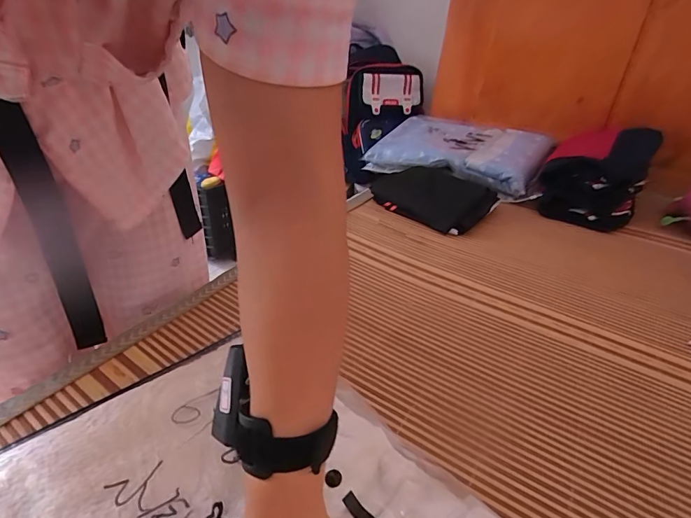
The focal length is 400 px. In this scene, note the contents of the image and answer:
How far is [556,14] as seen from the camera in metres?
1.090

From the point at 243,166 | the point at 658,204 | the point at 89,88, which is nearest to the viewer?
the point at 243,166

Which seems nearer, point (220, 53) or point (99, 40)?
point (220, 53)

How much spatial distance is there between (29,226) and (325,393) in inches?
14.28

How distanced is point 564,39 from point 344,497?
1260mm

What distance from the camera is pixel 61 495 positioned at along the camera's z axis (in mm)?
282

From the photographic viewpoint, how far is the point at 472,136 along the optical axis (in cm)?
108.8

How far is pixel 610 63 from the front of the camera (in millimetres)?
1036

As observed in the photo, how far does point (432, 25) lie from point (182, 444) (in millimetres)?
1226

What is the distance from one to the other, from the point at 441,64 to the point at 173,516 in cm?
123.1

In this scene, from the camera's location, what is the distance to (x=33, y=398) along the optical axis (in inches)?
14.62

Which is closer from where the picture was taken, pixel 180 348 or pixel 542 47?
pixel 180 348

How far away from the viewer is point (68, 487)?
286mm

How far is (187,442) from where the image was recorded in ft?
1.076

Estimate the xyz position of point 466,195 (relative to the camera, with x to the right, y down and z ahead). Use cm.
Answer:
(25.2, -13.2, 83.5)

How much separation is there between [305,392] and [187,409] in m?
0.166

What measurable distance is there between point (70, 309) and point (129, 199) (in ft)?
0.459

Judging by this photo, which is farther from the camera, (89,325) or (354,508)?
(89,325)

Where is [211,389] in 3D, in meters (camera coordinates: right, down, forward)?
(-0.123, 0.120, 0.367)

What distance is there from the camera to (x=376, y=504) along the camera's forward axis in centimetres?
30.0

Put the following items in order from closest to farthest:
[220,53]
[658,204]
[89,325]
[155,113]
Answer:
[220,53] < [155,113] < [89,325] < [658,204]

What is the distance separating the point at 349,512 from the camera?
29.7 cm

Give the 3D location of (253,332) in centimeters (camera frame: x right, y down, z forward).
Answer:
(-5.6, 4.5, 24.2)
